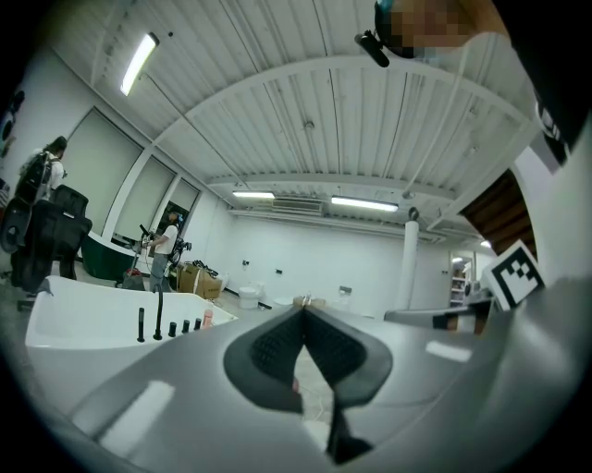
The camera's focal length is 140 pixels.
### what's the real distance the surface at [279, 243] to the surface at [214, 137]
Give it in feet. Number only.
9.2

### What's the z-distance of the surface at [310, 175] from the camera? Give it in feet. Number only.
7.4

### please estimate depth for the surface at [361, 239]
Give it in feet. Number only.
10.6

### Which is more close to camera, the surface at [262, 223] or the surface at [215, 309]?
surface at [215, 309]

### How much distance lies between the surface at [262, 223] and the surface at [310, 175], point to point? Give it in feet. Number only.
7.6

